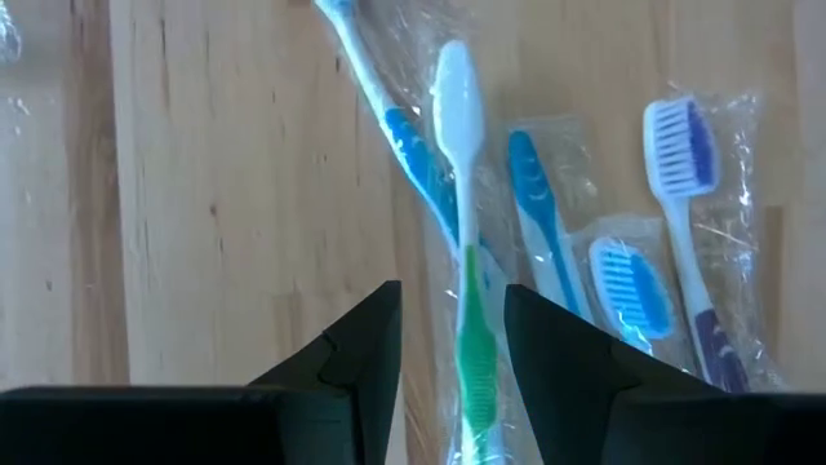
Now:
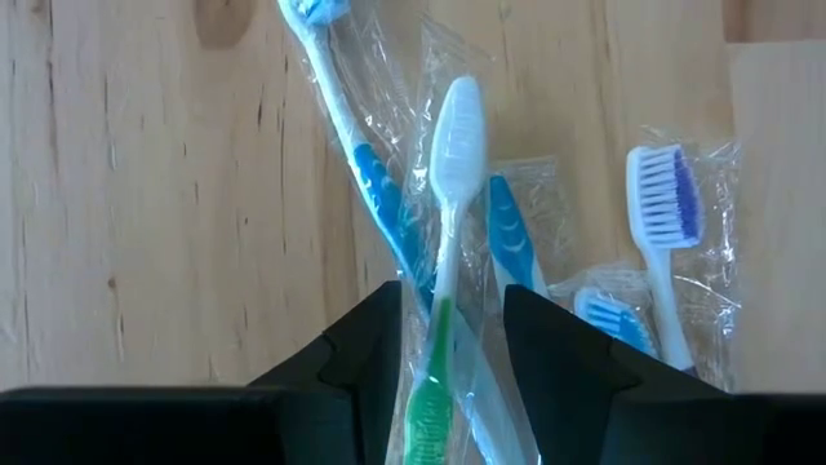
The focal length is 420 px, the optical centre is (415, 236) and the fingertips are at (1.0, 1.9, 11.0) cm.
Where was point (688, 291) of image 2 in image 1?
[705, 236]
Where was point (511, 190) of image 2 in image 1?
[534, 144]
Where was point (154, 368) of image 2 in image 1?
[247, 282]
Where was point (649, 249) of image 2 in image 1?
[666, 198]
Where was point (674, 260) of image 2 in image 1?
[692, 206]
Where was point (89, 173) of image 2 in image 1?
[194, 115]
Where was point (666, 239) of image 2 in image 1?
[682, 188]
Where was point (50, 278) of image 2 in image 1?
[164, 205]
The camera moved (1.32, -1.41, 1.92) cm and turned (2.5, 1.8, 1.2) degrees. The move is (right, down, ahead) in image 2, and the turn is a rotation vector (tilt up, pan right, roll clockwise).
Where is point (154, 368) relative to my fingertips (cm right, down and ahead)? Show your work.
In image 1: (247, 282)
Lens distortion: small
With the camera's turn undone = (247, 282) rotated by (-2.5, -1.8, -1.2) degrees = (232, 305)
Disparity in x = 232 - 154 = 78 px
Pixels from centre = 232 - 415 = -183 px
Depth = (focal length * move right - pixels from centre * move ahead) / disparity = (420 * 1.32 - (-183) * 1.92) / 78 = (554.4 - (-351.36)) / 78 = 905.76 / 78 = 11.6 cm
Right of the camera = (x - centre x) * depth / focal length = (154 - 415) * 11.6 / 420 = -7.2 cm
Down from the camera = (y - centre y) * depth / focal length = (368 - 236) * 11.6 / 420 = 3.6 cm
From the fingertips = (right, down, depth) - fingertips = (-7.2, 3.6, 11.6) - (1.0, 1.9, 11.0) = (-8.2, 1.7, 0.6) cm
Between the fingers? no
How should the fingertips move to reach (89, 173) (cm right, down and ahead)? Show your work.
In image 1: (194, 115)
Lens distortion: small
With the camera's turn undone = (194, 115) rotated by (-2.5, -1.8, -1.2) degrees = (177, 138)
Disparity in x = 177 - 89 = 88 px
Pixels from centre = 177 - 415 = -238 px
Depth = (focal length * move right - pixels from centre * move ahead) / disparity = (420 * 1.32 - (-238) * 1.92) / 88 = (554.4 - (-456.96)) / 88 = 1011.36 / 88 = 11.5 cm
Right of the camera ~ -9.1 cm
Down from the camera ~ -1.7 cm
From the fingertips = (right, down, depth) - fingertips = (-9.1, -1.7, 11.5) - (1.0, 1.9, 11.0) = (-10.1, -3.6, 0.5) cm
Between the fingers? no
